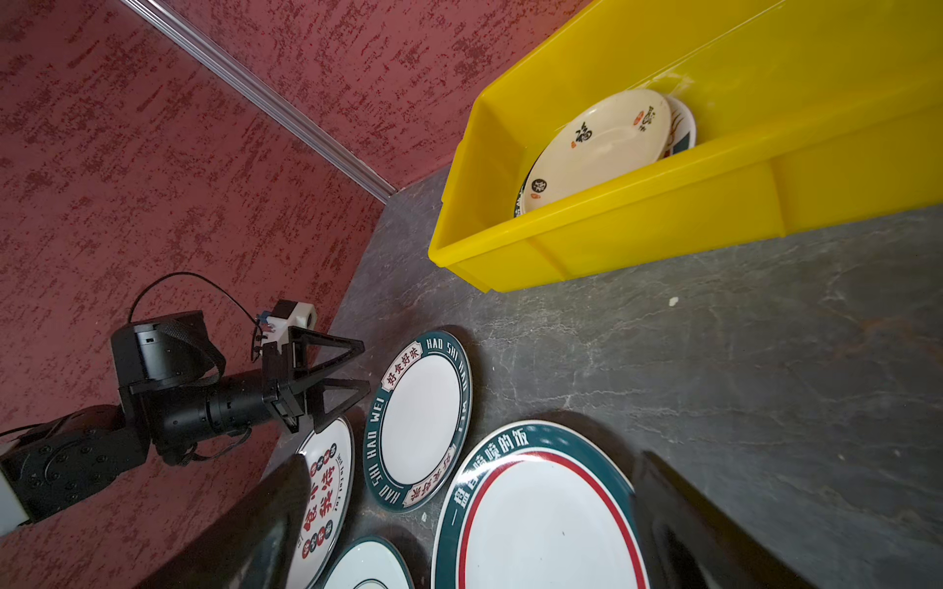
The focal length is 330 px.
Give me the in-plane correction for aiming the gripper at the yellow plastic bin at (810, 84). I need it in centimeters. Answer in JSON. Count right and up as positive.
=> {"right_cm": 24.8, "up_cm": 10.5}
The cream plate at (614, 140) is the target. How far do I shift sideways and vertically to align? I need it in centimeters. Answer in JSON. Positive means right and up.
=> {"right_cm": 14.8, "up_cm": 6.4}
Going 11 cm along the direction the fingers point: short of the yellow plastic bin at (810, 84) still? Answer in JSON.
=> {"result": true}
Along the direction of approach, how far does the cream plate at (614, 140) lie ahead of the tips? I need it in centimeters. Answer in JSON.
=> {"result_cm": 30.1}
